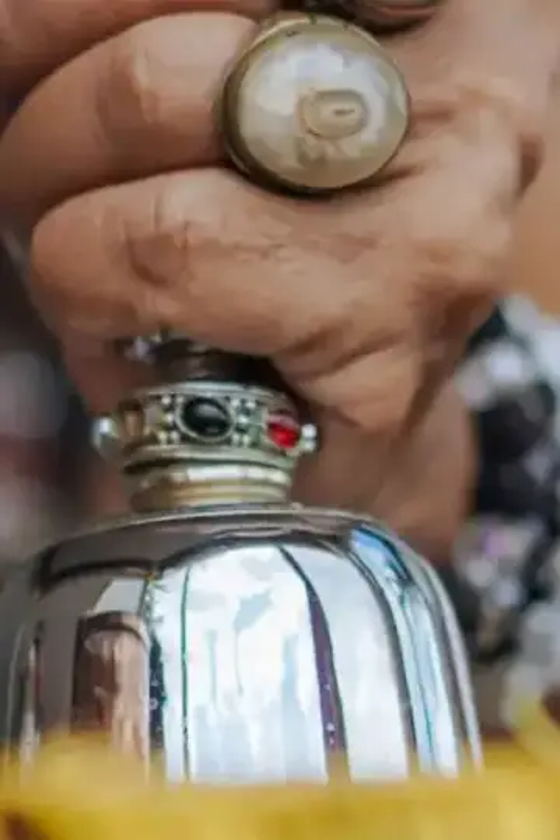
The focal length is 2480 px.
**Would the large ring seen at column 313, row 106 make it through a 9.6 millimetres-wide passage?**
no

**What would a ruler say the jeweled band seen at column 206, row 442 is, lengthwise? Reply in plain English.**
Measured end to end, the jeweled band seen at column 206, row 442 is approximately 27 millimetres.

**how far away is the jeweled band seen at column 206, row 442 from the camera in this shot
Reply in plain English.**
From the look of it, the jeweled band seen at column 206, row 442 is 303 millimetres from the camera.

